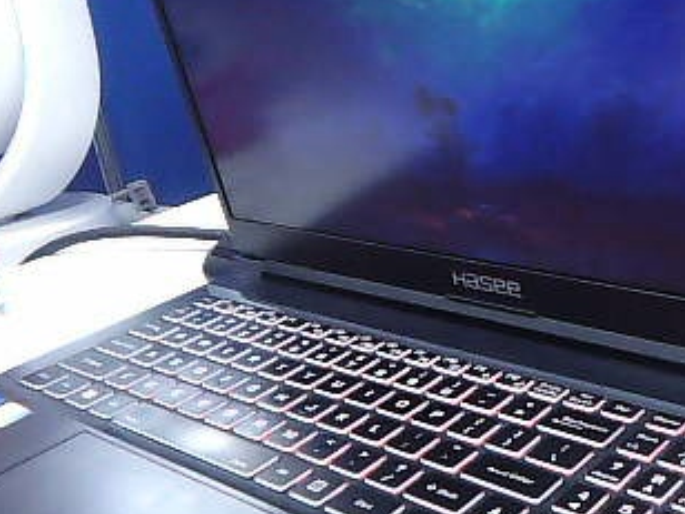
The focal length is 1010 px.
<question>Pick the nearer of the spot at pixel 654,7 and the spot at pixel 52,30.</question>
<answer>The nearer one is the spot at pixel 654,7.</answer>
<question>In this picture, how far from the camera is the spot at pixel 452,466? Measure in centimeters.</question>
<answer>I'd estimate 33.8 centimeters.</answer>
<question>So how far away from us is the spot at pixel 105,337 in this picture? Measure in centimeters.</question>
<answer>The depth is 51.0 centimeters.</answer>
<question>How far from the camera would you say the spot at pixel 261,359 is? Measure in centimeters.</question>
<answer>Approximately 44.9 centimeters.</answer>
